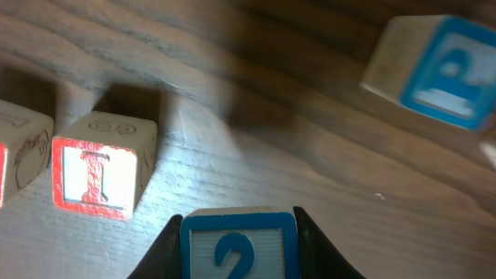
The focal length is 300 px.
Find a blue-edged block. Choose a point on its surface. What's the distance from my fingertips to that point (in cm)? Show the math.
Where the fingertips would meet: at (228, 238), depth: about 9.5 cm
Blue-edged block: at (245, 232), depth: about 7.6 cm
Forward = object depth - fingertip depth = 7.6 - 9.5 = -1.9 cm
Right of the fingertips: about 0.4 cm
Down from the fingertips: about -0.8 cm
Straight-line distance = sqrt(forward^2 + right^2 + down^2) = sqrt((-1.9)^2 + 0.4^2 + (-0.8)^2) = 2.1 cm
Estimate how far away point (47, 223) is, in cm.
14.8
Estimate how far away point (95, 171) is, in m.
0.104
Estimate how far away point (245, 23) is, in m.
0.116
